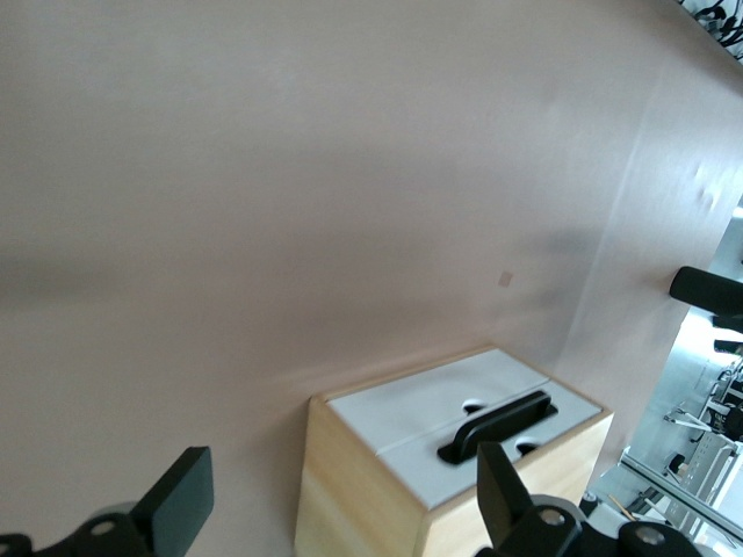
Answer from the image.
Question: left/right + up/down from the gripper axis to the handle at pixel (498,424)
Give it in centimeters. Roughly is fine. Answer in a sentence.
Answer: Aligning the claw with the handle at pixel (498,424) in the tool frame takes 14 cm to the right and 12 cm down.

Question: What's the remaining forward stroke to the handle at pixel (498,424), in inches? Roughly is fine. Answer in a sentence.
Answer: The approach-axis offset between the TCP and the handle at pixel (498,424) is 12 in.

